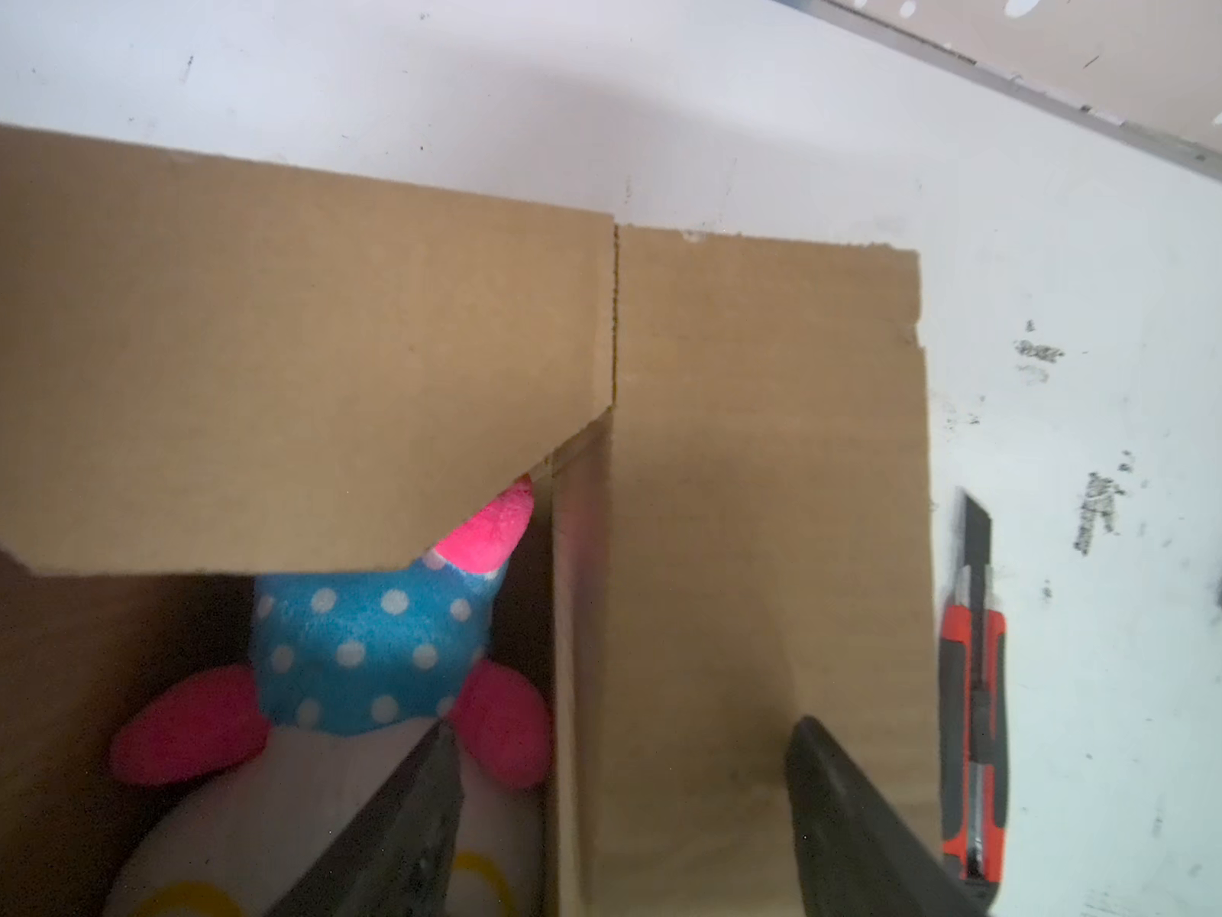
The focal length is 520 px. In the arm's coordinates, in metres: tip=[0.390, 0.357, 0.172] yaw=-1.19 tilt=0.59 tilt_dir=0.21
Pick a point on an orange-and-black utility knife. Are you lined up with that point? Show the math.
Orange-and-black utility knife: at (974, 715)
Spot straight below the gripper: (620, 744)
Offset right in the picture ≈ 0.196 m
Offset up in the picture ≈ -0.057 m, ignoring height (the point only appears above the landing spot because of the viewpoint)
Picture right, in the arm's axes = (cos(yaw), sin(yaw)) = (cos(-1.19), sin(-1.19)) = (0.372, -0.928)
Picture up, in the arm's axes = (-sin(yaw), cos(yaw)) = (0.928, 0.372)
Move = offset right × picture right + offset up × picture up = 0.196 × (0.372, -0.928) + (-0.057) × (0.928, 0.372) = (0.020, -0.203) m
Target = tip + move = (0.390, 0.357) + (0.020, -0.203) = (0.410, 0.154) m
Length of the move = √(0.020² + (-0.203)²) = 0.204 m
Lined up (within 0.02 m)? 0.204 ≥ 0.02, so no
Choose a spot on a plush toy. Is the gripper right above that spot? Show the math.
Plush toy: at (371, 659)
Spot straight below the gripper: (620, 744)
Offset right in the picture ≈ -0.063 m
Offset up in the picture ≈ 0.002 m
Picture right, in the arm's axes = (cos(yaw), sin(yaw)) = (cos(-1.19), sin(-1.19)) = (0.372, -0.928)
Picture up, in the arm's axes = (-sin(yaw), cos(yaw)) = (0.928, 0.372)
Move = offset right × picture right + offset up × picture up = -0.063 × (0.372, -0.928) + 0.002 × (0.928, 0.372) = (-0.022, 0.059) m
Target = tip + move = (0.390, 0.357) + (-0.022, 0.059) = (0.368, 0.416) m
Length of the move = √((-0.022)² + 0.059²) = 0.063 m
Lined up (within 0.02 m)? 0.063 ≥ 0.02, so no
